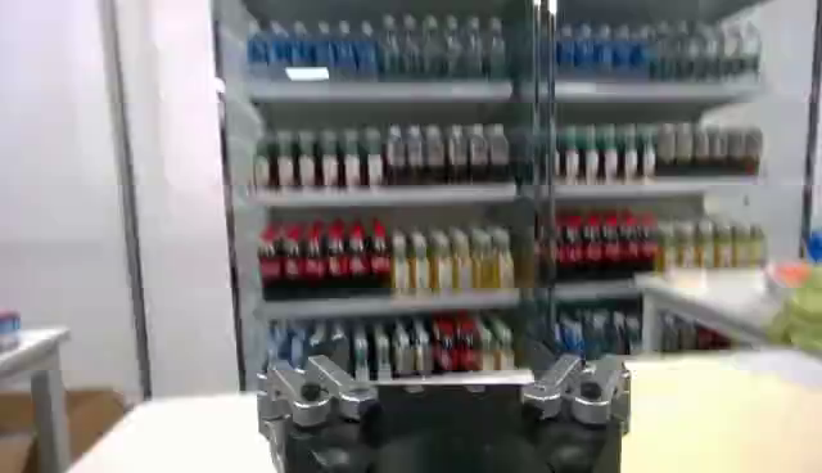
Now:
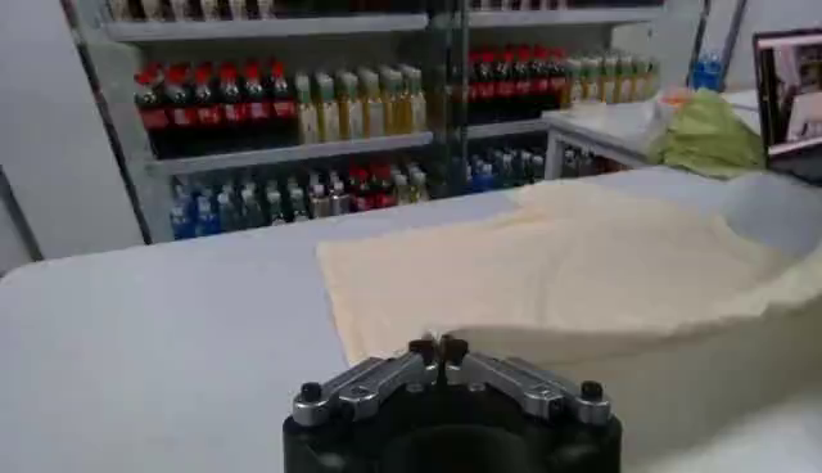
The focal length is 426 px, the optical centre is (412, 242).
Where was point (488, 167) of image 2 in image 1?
[578, 326]
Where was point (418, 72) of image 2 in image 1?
[506, 235]
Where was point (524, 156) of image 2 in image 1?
[617, 317]
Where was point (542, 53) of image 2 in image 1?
[631, 218]
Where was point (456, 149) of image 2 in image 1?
[544, 307]
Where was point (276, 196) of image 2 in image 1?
[363, 343]
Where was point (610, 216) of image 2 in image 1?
[730, 406]
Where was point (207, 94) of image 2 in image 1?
[316, 250]
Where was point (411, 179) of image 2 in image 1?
[496, 334]
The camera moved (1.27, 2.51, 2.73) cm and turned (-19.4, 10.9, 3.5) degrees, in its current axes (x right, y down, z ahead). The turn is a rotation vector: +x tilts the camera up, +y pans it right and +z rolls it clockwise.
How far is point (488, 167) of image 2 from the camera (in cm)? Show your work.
Same point in image 1: (578, 326)
Lens distortion: small
Without the rotation = (578, 326) rotated by (19.4, -10.9, -3.5) degrees = (489, 172)
Shift in y = 172 - 167 = 5 px, too small to triangulate
Depth by eye ≈ 158.1 cm
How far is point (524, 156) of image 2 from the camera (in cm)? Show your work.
Same point in image 1: (617, 317)
Lens distortion: small
Without the rotation = (617, 317) rotated by (19.4, -10.9, -3.5) degrees = (524, 161)
Shift in y = 161 - 156 = 5 px, too small to triangulate
Depth by eye ≈ 162.4 cm
